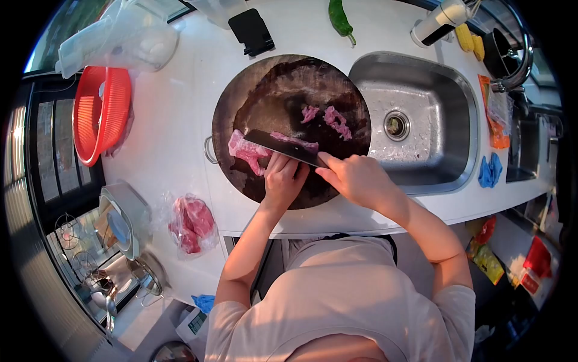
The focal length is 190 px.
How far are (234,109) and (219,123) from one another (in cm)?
4.7

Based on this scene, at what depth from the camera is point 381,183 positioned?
24.5 centimetres

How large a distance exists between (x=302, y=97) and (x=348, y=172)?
18.6 cm

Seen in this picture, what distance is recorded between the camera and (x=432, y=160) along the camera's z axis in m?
0.558

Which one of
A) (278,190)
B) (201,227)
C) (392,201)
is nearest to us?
(392,201)

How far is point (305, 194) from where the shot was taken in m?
0.404

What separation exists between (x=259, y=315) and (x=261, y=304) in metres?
0.019

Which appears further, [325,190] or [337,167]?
[325,190]

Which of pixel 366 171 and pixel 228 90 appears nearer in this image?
pixel 366 171

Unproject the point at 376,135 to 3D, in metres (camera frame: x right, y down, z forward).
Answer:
(0.305, -0.156, 0.587)

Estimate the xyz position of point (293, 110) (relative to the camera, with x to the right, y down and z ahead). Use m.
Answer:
(0.008, -0.138, 0.351)

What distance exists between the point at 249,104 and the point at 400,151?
0.541 m

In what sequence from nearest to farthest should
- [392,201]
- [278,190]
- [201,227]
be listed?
[392,201]
[278,190]
[201,227]

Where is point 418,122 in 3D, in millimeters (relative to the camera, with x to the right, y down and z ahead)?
(479, -212, 541)

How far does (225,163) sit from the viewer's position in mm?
401

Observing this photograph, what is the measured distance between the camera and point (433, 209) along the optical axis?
1.365 ft

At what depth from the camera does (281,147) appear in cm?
30.8

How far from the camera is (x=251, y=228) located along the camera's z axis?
14.59 inches

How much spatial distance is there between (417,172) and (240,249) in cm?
66.0

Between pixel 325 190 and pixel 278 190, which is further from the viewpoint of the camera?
pixel 325 190

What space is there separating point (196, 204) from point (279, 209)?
0.824ft

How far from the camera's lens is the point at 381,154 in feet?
1.955

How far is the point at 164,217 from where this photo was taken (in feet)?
1.560
